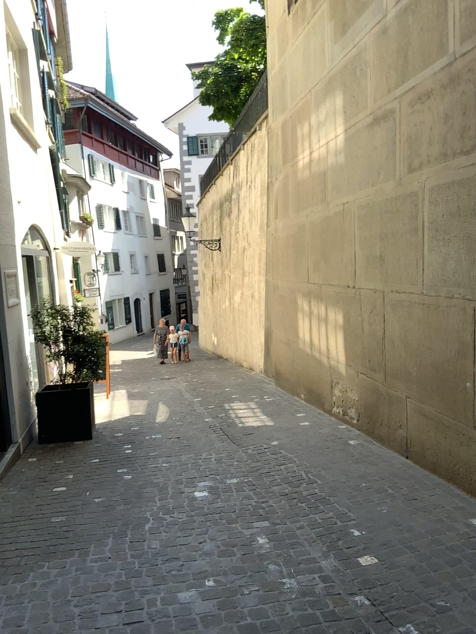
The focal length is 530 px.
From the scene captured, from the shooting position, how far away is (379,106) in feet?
15.7

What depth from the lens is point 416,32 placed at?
4121 millimetres

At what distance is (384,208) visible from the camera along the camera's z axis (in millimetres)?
4766

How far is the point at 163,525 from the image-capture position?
11.9 feet

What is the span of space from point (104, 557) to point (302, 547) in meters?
1.20

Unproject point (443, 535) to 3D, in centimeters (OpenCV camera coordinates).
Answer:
(124, 133, 319)

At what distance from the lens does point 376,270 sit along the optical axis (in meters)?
4.98

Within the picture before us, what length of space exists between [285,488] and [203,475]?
0.78 metres

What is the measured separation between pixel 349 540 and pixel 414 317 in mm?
1906

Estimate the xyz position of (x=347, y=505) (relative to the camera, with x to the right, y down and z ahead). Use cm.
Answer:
(77, 136, 378)

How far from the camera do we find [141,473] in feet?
15.6

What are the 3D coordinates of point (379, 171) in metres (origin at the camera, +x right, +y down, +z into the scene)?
(1.28, -1.32, 4.84)

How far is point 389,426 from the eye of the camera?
4926mm

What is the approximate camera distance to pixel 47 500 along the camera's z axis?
423 cm

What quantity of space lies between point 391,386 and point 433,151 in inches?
81.8

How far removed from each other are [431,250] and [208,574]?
276cm

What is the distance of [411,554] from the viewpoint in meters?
3.01
